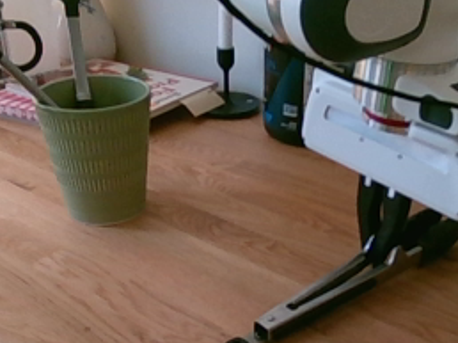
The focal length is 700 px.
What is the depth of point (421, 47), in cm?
56.1
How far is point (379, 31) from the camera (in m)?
0.509
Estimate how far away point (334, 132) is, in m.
0.676
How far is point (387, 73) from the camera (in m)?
0.576
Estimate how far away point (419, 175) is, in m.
0.617
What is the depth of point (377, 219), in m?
0.682
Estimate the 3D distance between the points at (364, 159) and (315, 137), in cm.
6.5
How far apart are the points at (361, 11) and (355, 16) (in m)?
0.005
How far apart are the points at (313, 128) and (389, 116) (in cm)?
10.7
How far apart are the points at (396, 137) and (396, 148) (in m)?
0.009
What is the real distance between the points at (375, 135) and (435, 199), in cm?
8.3
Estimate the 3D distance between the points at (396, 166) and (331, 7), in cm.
18.7
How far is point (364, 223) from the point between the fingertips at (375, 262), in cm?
4.8
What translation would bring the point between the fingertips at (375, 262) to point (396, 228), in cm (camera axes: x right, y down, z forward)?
1.5, -3.3, -3.4
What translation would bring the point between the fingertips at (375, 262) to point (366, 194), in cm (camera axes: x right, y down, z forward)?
-1.5, -6.6, -3.8
